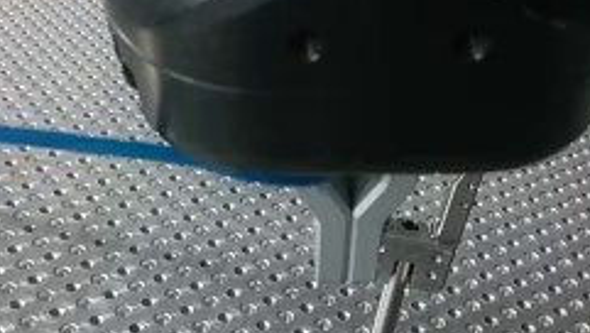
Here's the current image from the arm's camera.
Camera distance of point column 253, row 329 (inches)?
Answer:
around 14.6 inches
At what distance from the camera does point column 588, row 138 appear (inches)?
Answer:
around 24.7 inches
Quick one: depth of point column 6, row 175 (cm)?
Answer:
around 45.9 centimetres
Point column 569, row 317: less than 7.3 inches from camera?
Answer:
no
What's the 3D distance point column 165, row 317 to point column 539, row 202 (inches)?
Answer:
around 11.3 inches
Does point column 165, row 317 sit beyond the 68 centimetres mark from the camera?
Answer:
no
